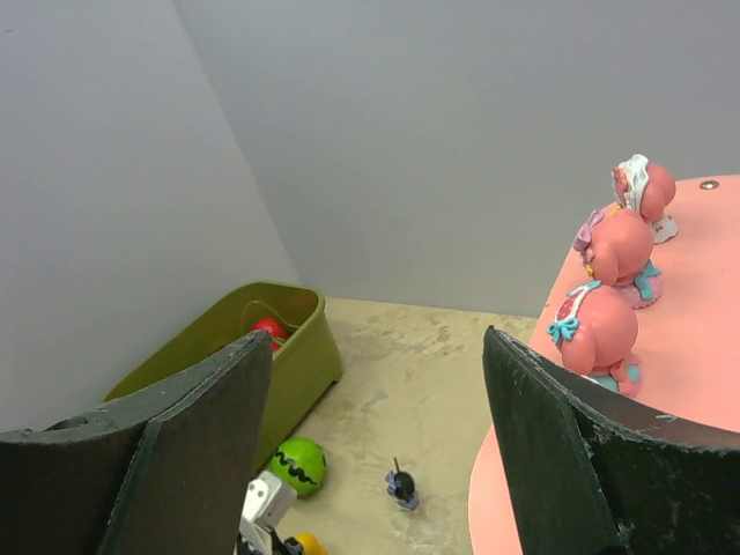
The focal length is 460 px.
<question>How far are you from the pink toy at (643, 184)? Measure from the fingertips.</question>
<answer>That's about 0.26 metres.</answer>
